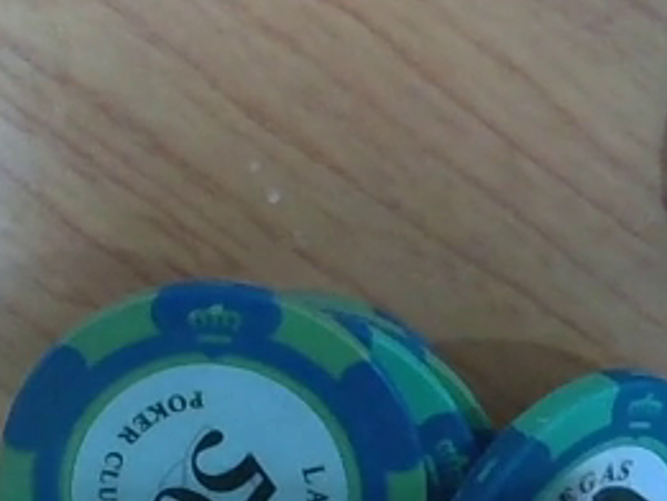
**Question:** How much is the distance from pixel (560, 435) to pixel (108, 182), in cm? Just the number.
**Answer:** 5.2

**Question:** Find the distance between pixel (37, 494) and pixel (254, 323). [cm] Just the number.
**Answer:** 2.7

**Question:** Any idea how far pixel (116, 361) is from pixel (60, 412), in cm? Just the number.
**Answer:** 0.7

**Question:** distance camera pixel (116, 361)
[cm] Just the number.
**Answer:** 9.1

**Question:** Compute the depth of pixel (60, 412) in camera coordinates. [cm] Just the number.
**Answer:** 9.2

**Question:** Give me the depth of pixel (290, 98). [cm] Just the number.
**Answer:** 10.5

